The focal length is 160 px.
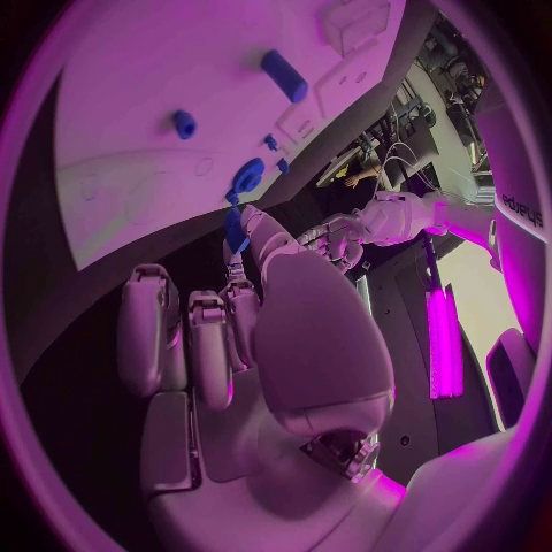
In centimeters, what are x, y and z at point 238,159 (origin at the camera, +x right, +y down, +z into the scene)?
(-4.7, -12.9, 18.7)

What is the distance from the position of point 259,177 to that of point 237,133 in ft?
0.325

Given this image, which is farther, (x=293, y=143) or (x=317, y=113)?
(x=293, y=143)

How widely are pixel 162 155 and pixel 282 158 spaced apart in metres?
0.240

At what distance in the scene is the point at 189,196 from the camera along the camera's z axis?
0.172 metres

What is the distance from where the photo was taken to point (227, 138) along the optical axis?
0.131 meters

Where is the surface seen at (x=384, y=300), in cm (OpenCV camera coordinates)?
(170.0, 29.6, 197.7)

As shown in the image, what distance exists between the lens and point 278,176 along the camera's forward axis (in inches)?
14.50

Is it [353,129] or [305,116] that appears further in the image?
[353,129]

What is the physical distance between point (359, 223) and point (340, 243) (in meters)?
0.058

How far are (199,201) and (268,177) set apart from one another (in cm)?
17.8

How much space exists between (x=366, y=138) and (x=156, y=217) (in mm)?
1506

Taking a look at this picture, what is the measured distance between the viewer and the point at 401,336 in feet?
4.616

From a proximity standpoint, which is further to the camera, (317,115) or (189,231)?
(189,231)

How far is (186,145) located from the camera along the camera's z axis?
0.095 m

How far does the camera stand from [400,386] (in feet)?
3.555

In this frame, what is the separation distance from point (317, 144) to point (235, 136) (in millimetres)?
303

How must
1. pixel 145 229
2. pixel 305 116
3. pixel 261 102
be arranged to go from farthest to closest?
pixel 305 116 > pixel 145 229 > pixel 261 102

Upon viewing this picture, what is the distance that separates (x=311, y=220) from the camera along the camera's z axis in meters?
2.084

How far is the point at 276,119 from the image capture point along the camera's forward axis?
0.161 meters

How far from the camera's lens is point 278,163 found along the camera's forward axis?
0.928ft

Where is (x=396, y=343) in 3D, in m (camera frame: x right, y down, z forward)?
(1.465, 0.636, 1.425)

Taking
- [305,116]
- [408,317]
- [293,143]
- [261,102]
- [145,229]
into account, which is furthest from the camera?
[408,317]
